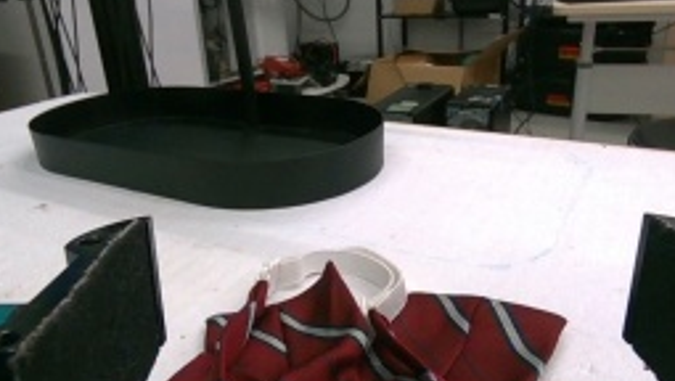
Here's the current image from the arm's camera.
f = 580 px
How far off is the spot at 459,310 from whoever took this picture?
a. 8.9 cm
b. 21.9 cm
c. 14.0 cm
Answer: b
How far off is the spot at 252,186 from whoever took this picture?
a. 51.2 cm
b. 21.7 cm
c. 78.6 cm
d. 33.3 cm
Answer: d
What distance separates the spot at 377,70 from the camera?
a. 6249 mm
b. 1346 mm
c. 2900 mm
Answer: c
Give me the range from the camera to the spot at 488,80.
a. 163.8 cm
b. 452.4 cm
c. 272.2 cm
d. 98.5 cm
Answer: c
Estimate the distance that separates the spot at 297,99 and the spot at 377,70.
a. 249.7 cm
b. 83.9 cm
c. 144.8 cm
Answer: a
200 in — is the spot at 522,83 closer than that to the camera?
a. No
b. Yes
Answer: b
